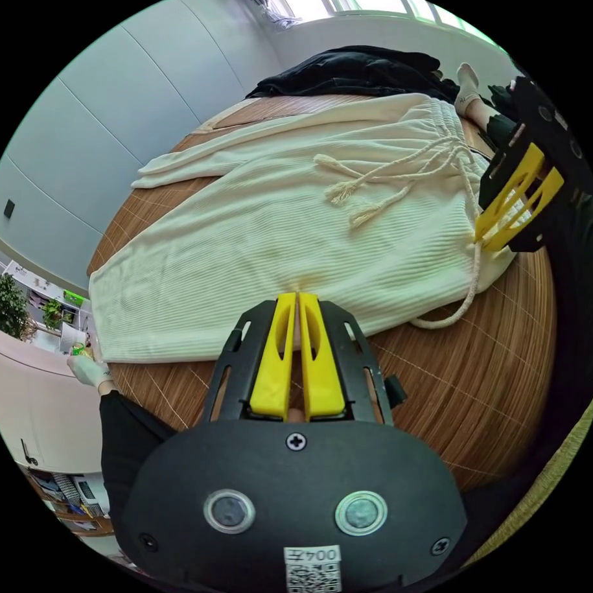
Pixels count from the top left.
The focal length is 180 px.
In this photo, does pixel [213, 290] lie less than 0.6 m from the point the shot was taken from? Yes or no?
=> yes
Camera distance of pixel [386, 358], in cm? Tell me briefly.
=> The z-distance from the camera to pixel [386, 358] is 18.1 cm.
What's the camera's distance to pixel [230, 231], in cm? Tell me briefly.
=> The camera is separated from pixel [230, 231] by 28.7 cm.
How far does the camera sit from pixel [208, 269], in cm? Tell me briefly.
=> Pixel [208, 269] is at a depth of 27.4 cm.
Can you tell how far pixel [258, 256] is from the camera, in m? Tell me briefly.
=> Pixel [258, 256] has a depth from the camera of 0.255 m.
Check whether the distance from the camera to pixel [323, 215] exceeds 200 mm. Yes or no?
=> yes
